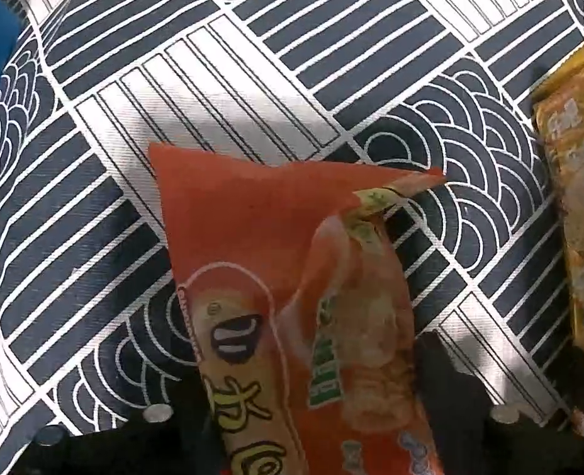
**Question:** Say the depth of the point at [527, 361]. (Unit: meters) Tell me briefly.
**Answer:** The camera depth at the point at [527, 361] is 0.131 metres.

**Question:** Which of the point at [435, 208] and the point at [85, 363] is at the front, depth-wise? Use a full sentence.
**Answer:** Of the point at [85, 363] and the point at [435, 208], the one nearer the lens is the point at [85, 363].

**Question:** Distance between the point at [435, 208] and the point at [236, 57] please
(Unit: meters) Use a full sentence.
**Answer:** As the crow flies, the point at [435, 208] to the point at [236, 57] is 0.095 metres.

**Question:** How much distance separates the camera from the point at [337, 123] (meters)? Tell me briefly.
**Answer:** The point at [337, 123] sits 0.137 metres from the camera.

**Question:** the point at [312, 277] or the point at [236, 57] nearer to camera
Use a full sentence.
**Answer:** Between the point at [312, 277] and the point at [236, 57], the lens is nearest to the point at [312, 277].

